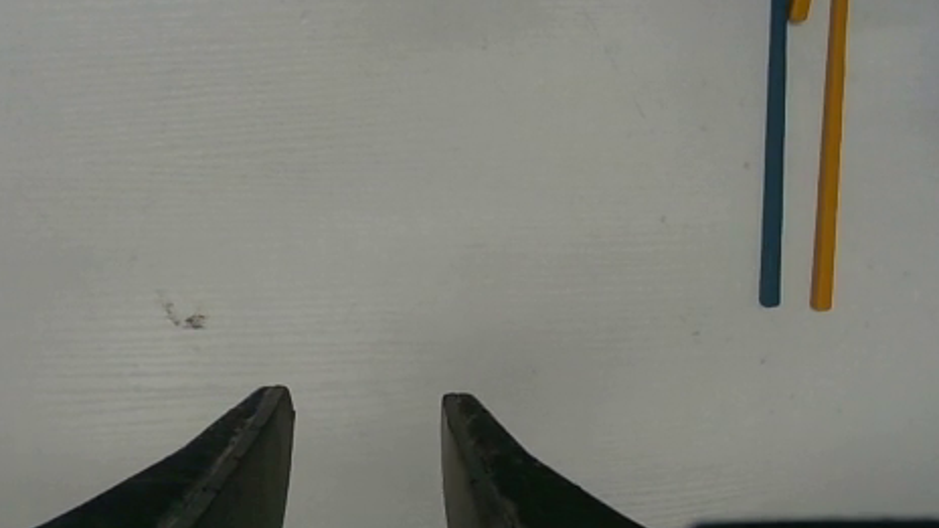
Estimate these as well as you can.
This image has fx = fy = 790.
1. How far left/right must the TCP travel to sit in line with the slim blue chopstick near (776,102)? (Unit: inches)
I'd say 6.1 inches to the right.
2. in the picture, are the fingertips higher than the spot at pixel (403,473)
Yes.
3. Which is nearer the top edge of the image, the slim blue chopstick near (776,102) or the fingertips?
The slim blue chopstick near (776,102) is closer to the top edge than the fingertips.
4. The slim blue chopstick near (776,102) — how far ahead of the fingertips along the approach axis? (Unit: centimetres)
It's 18.2 centimetres.
